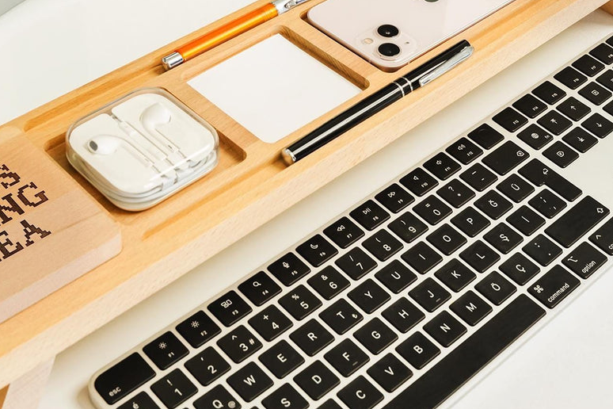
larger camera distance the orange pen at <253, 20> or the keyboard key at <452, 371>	orange pen
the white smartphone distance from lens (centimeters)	86.8
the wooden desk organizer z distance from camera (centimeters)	75.4
